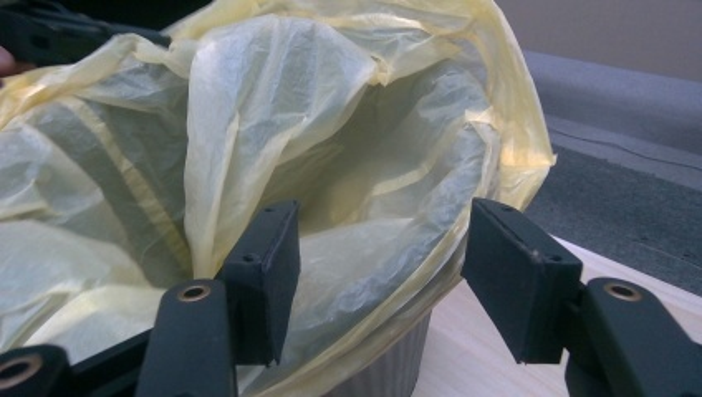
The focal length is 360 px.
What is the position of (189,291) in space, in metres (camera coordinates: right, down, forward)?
(-0.030, 0.017, 0.066)

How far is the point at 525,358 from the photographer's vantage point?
0.076 m

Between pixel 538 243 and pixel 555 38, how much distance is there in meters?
1.566

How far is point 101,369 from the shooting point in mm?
60

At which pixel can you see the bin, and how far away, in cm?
[389, 364], 24.6 cm

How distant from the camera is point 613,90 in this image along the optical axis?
171.6 centimetres

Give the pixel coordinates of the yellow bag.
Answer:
(331,149)

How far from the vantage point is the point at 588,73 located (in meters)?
1.838

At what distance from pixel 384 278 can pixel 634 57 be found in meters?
1.527

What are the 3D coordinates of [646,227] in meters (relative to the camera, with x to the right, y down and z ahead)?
(0.956, 0.093, 1.152)

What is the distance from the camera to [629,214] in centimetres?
119.7

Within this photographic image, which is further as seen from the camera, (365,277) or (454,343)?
(454,343)

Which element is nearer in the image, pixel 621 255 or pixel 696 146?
pixel 621 255

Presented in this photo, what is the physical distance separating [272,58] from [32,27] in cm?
15.2

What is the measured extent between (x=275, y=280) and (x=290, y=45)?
5.93 inches

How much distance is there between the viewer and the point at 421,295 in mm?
127

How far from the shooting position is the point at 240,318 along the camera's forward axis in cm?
7.3

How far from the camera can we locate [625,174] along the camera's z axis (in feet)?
4.352

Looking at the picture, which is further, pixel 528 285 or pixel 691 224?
pixel 691 224
